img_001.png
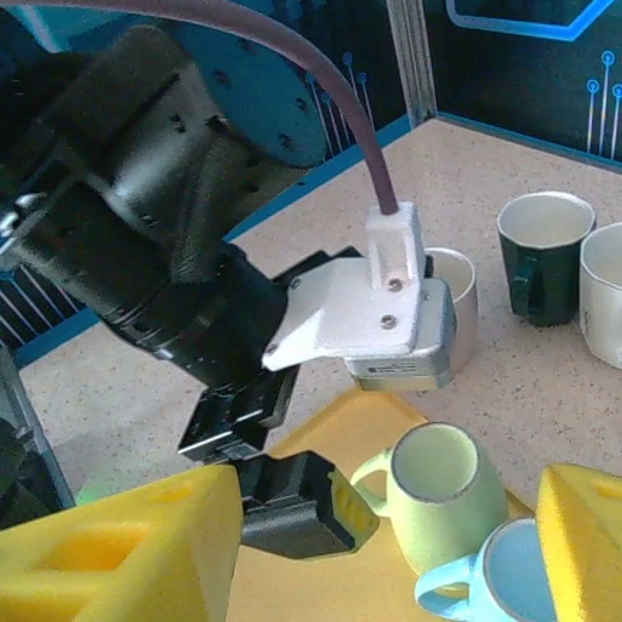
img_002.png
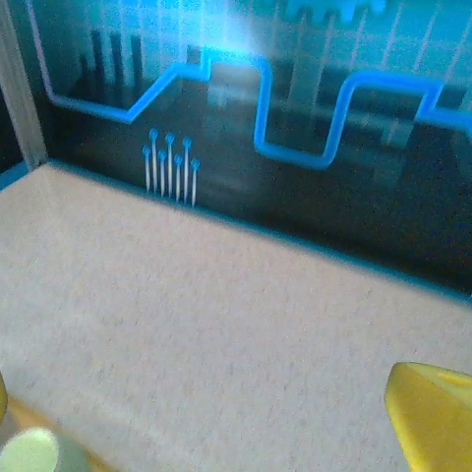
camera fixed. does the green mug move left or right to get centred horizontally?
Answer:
right
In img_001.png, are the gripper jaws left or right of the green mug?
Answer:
left
